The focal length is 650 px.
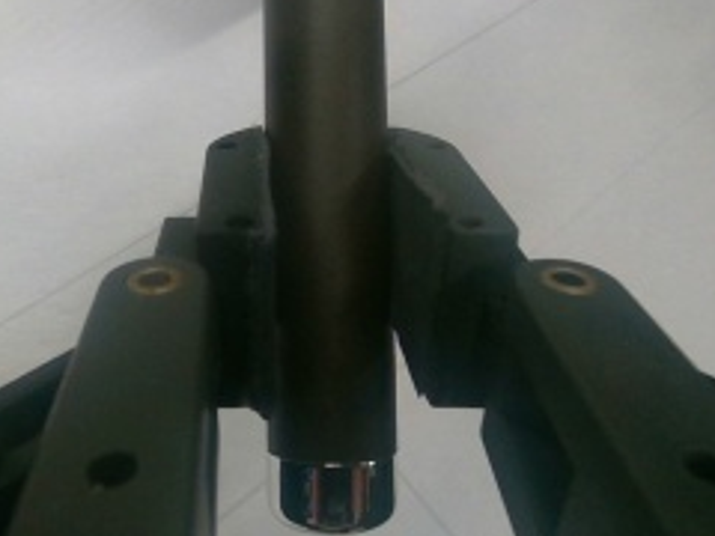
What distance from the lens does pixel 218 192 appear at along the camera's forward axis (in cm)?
9.0

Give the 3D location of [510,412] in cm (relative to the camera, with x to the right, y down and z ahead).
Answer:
(1.8, 1.7, 8.1)

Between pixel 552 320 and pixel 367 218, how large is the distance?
0.120 ft

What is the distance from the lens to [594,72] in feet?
1.018

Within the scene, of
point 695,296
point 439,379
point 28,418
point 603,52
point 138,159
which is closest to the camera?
point 28,418

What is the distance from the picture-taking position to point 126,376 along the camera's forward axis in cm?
6.2

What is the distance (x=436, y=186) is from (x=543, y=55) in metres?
0.243

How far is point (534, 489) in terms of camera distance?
7.5 centimetres

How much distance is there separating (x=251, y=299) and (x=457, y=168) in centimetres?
4.0

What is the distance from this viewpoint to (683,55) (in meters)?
0.328

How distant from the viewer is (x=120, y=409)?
0.058 meters

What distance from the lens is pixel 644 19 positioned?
13.18 inches

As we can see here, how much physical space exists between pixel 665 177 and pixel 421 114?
4.23 inches

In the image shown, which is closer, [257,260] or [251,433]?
[257,260]

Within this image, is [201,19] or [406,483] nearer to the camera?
[406,483]

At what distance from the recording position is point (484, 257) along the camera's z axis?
85mm

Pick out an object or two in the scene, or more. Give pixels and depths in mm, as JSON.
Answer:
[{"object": "round handle", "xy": [326, 159], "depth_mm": 98}]

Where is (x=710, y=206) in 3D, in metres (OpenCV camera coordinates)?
(0.146, -0.026, 0.287)
